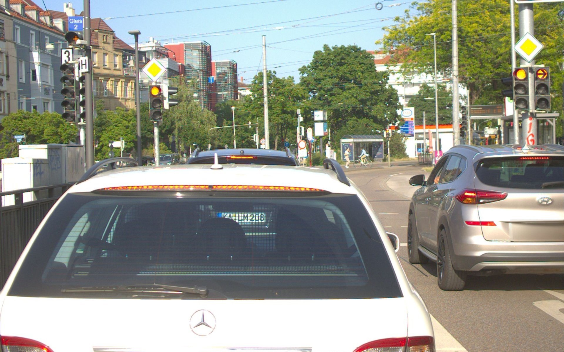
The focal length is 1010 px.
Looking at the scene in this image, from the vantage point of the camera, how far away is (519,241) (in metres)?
10.4

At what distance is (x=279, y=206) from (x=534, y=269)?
728cm

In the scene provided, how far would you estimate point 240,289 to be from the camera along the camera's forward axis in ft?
11.6

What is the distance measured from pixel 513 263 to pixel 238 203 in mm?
7148

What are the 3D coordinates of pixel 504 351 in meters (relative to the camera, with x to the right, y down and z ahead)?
(1.77, 1.41, 7.96)

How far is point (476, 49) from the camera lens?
68296mm

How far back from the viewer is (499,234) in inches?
411

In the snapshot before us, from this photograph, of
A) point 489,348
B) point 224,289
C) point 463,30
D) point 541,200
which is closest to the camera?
point 224,289

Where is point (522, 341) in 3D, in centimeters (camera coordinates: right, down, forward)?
(201, 140, 836)

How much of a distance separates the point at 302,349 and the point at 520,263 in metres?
7.44

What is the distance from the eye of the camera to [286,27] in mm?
58106

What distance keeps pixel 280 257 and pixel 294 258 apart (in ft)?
0.34

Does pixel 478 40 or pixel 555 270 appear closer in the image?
pixel 555 270

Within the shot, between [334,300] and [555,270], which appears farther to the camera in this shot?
[555,270]

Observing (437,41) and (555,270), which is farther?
(437,41)

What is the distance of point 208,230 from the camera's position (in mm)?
3567

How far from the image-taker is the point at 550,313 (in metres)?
9.88

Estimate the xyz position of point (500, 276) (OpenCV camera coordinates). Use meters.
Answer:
(2.41, 1.13, 10.99)

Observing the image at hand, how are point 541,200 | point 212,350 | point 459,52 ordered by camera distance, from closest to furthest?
point 212,350 → point 541,200 → point 459,52

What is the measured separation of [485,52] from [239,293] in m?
67.7

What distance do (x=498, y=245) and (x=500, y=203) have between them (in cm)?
43

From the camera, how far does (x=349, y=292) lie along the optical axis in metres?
3.39

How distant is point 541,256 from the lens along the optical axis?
34.1 feet
